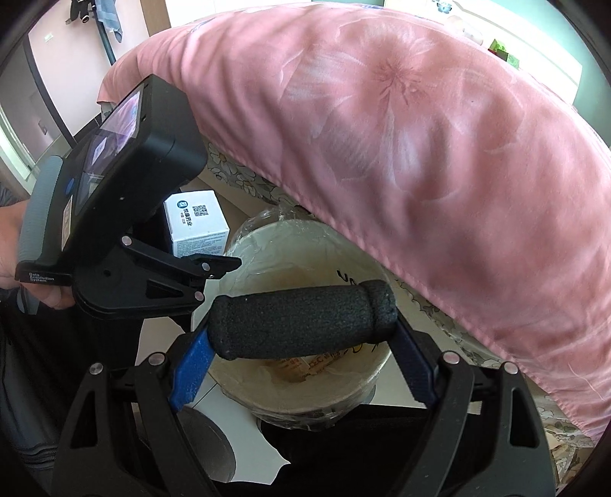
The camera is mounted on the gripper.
point (x=434, y=84) depth:
3.4 inches.
which nearer point (x=393, y=229) vs point (x=214, y=165):
Point (x=393, y=229).
point (x=328, y=78) depth:
4.6 inches.
distance camera to point (x=394, y=59):
3.7 inches.
direct distance point (x=328, y=78)–point (x=214, y=165):
11.0 inches.
depth of point (x=492, y=184):
3.5 inches.
